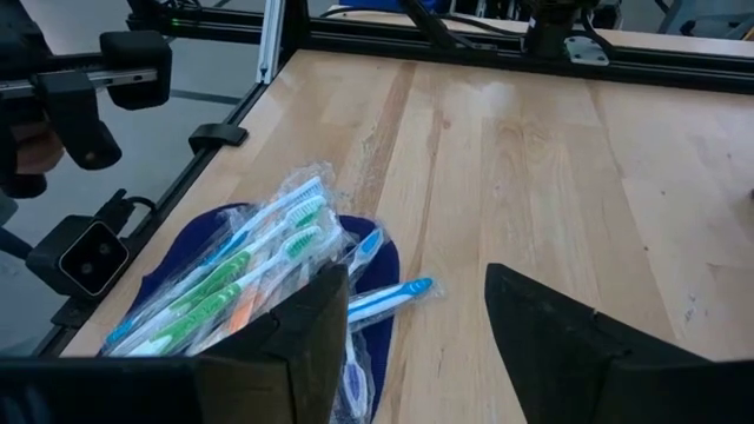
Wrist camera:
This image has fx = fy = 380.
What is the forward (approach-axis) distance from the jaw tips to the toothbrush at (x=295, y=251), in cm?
13.9
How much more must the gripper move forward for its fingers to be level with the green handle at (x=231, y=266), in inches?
5.3
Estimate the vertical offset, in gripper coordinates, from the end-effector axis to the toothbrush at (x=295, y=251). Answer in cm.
6.0 down
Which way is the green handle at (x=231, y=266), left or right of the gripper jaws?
left
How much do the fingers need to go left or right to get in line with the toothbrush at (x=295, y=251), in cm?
6.8 left
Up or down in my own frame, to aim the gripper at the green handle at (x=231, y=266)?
down
